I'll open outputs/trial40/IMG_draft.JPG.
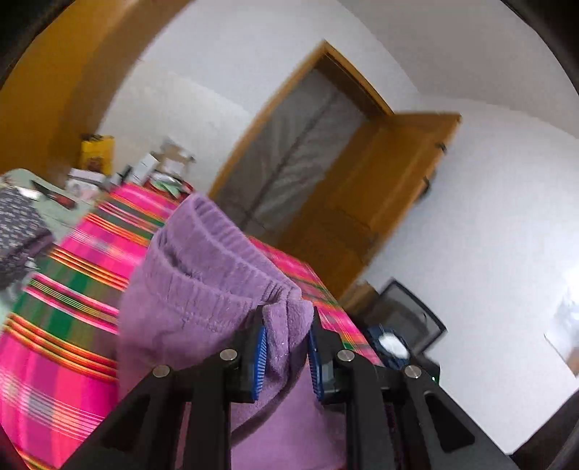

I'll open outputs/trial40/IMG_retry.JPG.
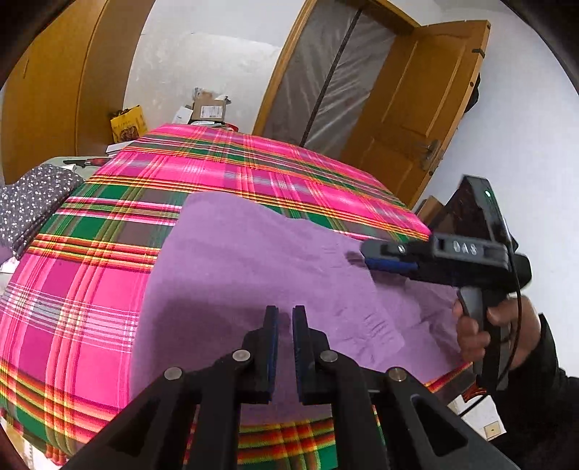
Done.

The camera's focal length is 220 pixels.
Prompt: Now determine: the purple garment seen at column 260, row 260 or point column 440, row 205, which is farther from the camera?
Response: Point column 440, row 205

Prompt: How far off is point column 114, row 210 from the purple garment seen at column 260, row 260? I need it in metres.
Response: About 0.186 m

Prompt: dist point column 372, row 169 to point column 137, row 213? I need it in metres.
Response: About 1.460 m

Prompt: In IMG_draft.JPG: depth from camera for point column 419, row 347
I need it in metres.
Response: About 0.883 m

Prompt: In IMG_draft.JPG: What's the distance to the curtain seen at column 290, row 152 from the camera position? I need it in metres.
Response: About 1.732 m

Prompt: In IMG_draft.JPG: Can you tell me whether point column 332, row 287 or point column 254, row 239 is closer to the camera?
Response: Point column 254, row 239

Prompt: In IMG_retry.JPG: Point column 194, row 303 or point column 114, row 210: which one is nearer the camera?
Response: Point column 194, row 303

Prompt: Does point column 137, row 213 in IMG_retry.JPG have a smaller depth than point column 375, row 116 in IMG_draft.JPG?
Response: Yep

